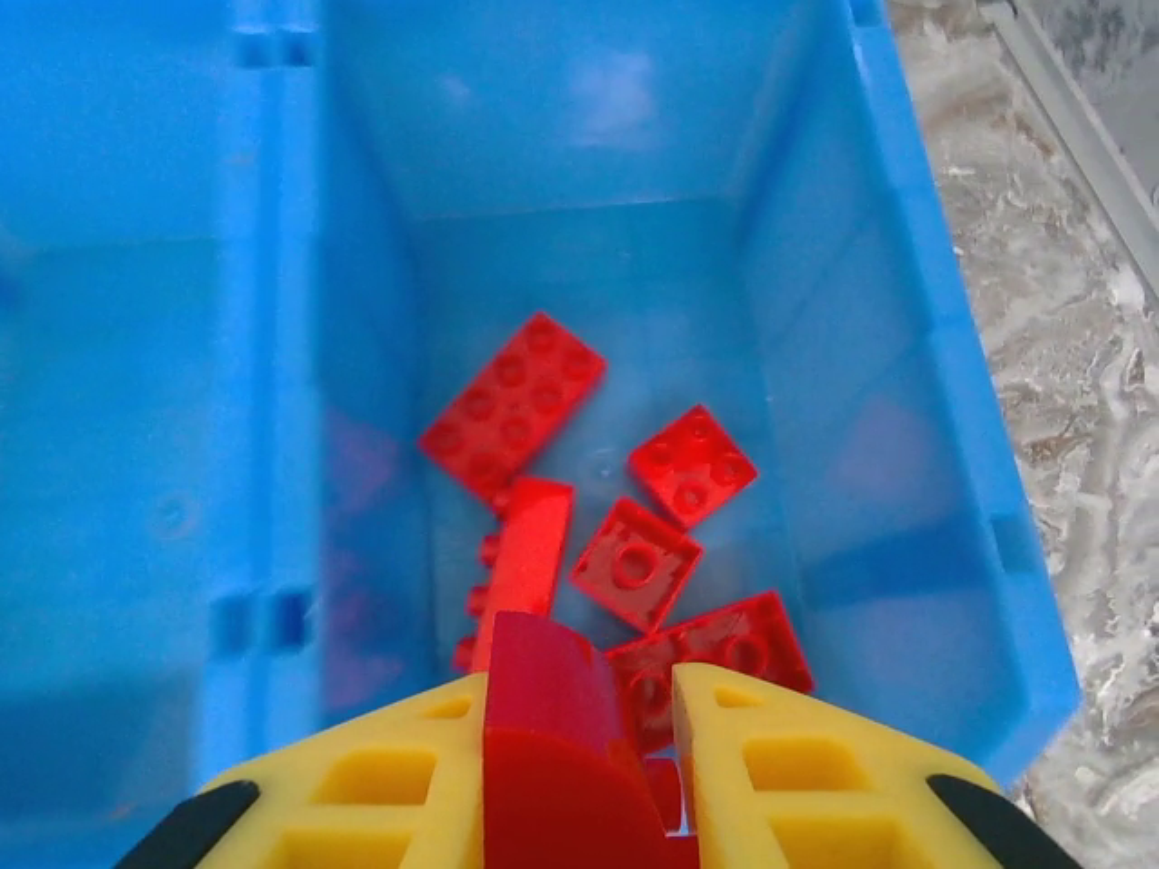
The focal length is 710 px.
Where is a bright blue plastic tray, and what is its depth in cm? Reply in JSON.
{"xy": [283, 216], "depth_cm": 15.9}
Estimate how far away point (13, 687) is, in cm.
22.8
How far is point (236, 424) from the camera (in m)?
0.144
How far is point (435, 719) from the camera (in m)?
0.076
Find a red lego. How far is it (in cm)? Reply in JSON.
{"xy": [545, 372], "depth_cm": 24.3}
